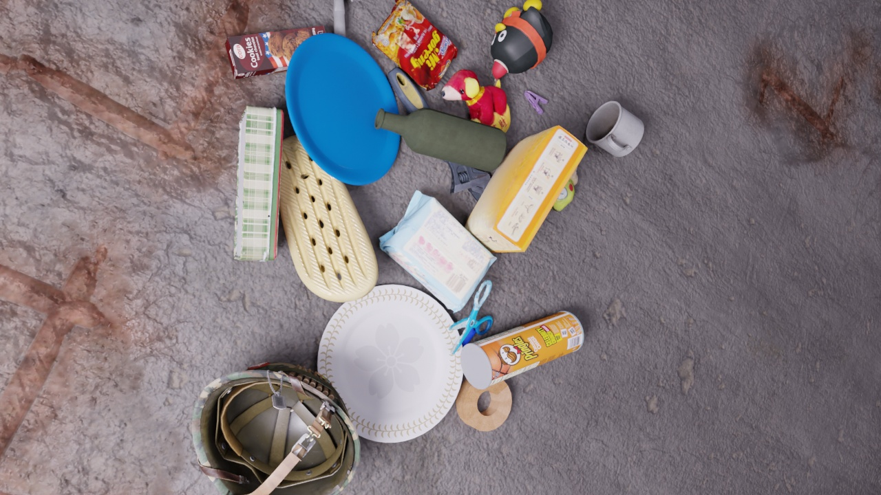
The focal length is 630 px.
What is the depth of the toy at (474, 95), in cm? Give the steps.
Opposite edges: (441, 90), (511, 114)
Physical span across the view ≈ 12.3 cm
Span in pixels = sqrt((511 - 441)^2 + (114 - 90)^2) = 74 px
Depth = focal length * physical span / span in pixels = 630 * 12.3 / 74 = 104.7 cm
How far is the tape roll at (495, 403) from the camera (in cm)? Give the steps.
Opposite edges: (455, 405), (512, 405)
Physical span across the view ≈ 9.5 cm
Span in pixels = 512 - 455 = 57 px
Depth = focal length * physical span / span in pixels = 630 * 9.5 / 57 = 105.0 cm
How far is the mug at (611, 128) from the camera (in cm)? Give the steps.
Opposite edges: (592, 114), (636, 147)
Physical span across the view ≈ 10.1 cm
Span in pixels = sqrt((636 - 592)^2 + (147 - 114)^2) = 55 px
Depth = focal length * physical span / span in pixels = 630 * 10.1 / 55 = 115.7 cm
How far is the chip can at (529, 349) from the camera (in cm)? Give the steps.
Opposite edges: (462, 371), (580, 321)
Physical span across the view ≈ 21.3 cm
Span in pixels = sqrt((580 - 462)^2 + (371 - 321)^2) = 128 px
Depth = focal length * physical span / span in pixels = 630 * 21.3 / 128 = 104.8 cm
